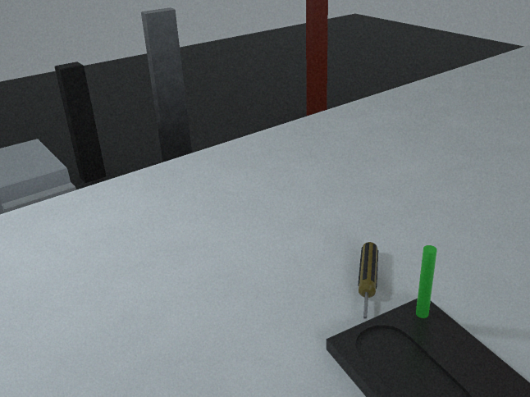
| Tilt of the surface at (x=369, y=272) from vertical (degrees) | 81 |
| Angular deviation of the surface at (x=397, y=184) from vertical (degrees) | 90 |
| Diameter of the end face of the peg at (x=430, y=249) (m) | 0.010 |
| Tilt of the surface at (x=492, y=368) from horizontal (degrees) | 0 |
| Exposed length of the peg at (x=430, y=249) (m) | 0.065 |
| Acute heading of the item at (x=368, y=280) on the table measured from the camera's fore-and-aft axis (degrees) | 14 |
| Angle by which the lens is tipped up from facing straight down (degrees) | 60 |
